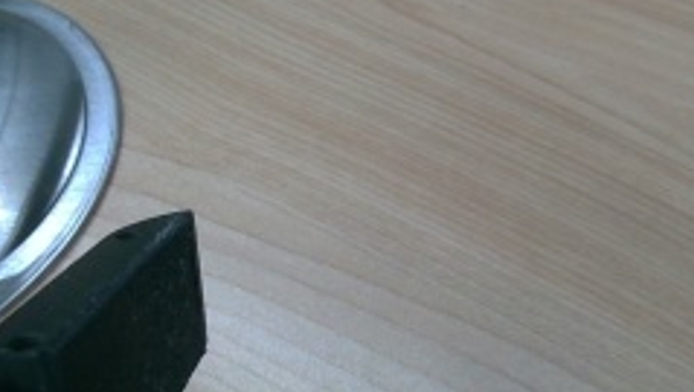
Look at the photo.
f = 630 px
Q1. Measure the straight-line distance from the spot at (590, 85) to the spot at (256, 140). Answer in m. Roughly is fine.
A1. 0.11 m

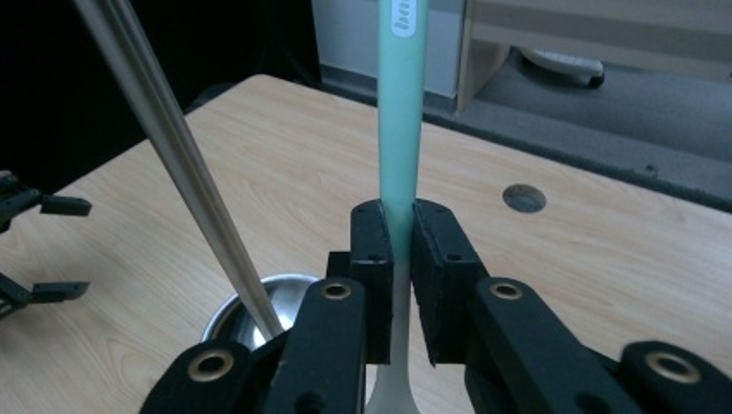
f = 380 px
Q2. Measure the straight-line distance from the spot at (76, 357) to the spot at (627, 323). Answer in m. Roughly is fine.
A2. 0.51 m

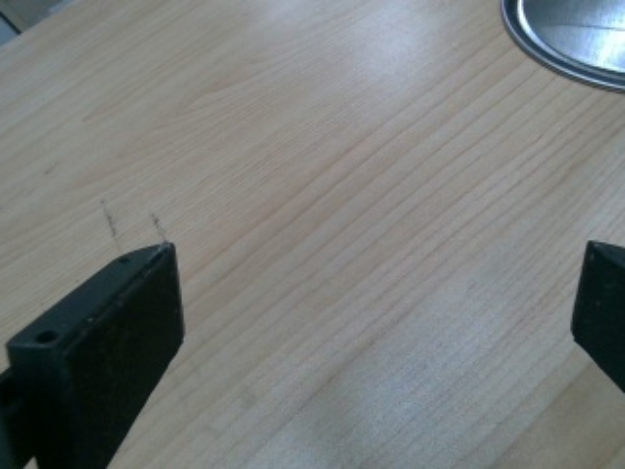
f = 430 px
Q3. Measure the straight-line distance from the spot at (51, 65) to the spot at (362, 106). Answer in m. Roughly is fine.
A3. 0.26 m

